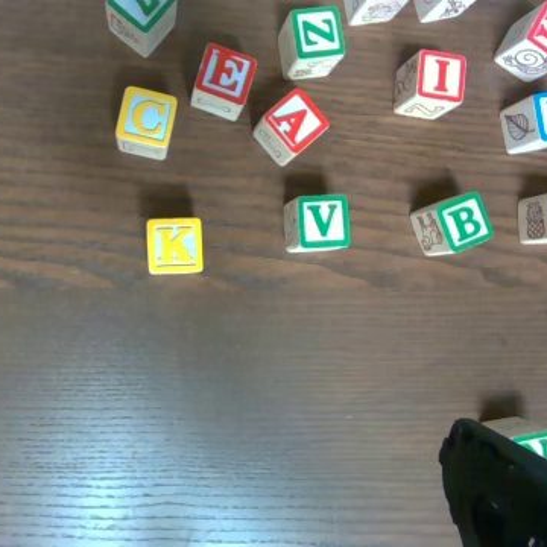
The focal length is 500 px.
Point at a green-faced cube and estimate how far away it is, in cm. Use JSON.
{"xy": [310, 37], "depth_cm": 28.5}
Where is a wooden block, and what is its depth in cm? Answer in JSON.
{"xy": [432, 75], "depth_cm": 29.3}
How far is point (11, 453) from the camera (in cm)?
29.1
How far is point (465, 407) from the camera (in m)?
0.322
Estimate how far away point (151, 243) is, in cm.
27.3
